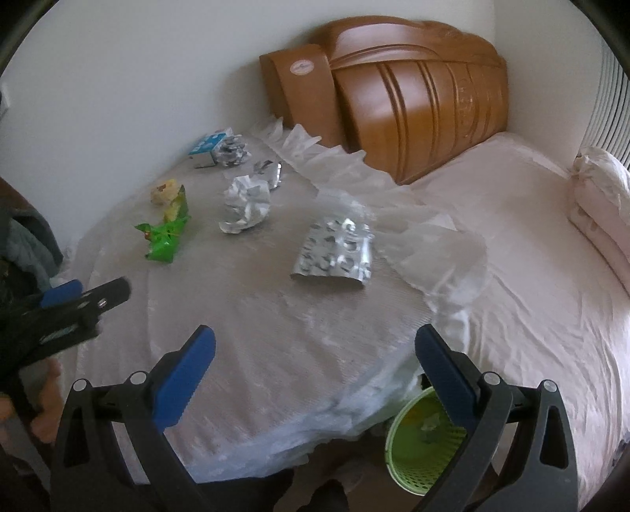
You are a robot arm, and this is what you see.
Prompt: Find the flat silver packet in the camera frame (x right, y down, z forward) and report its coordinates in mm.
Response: (20, -3, 233)

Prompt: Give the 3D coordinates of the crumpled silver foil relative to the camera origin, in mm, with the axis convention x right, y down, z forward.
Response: (-88, -71, 304)

